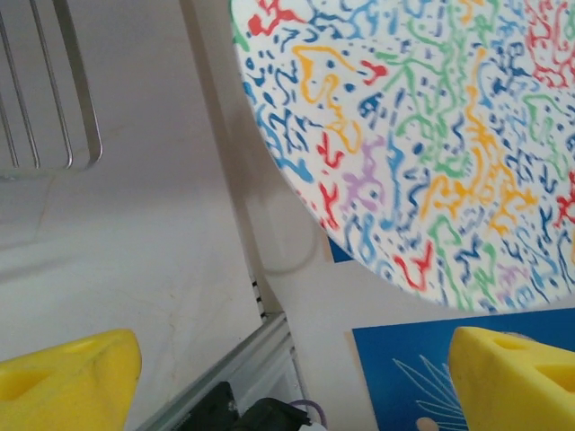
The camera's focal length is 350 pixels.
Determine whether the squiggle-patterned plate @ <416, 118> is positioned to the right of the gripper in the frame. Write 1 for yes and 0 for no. 1
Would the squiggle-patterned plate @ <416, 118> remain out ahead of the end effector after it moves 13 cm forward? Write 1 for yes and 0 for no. 0
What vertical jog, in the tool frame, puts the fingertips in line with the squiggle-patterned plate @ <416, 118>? up: 4.3 cm
